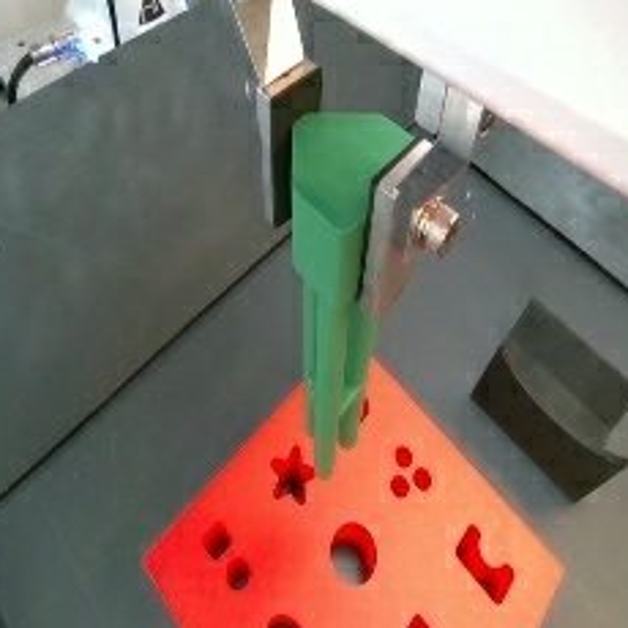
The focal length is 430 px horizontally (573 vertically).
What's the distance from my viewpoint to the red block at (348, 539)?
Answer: About 35.5 cm.
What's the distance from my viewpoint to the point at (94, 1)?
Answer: About 60.8 cm.
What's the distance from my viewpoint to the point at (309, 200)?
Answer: About 12.6 cm.
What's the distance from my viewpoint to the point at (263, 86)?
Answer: About 12.9 cm.
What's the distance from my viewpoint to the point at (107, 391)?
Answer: About 40.8 cm.
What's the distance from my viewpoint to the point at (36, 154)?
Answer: About 31.3 cm.
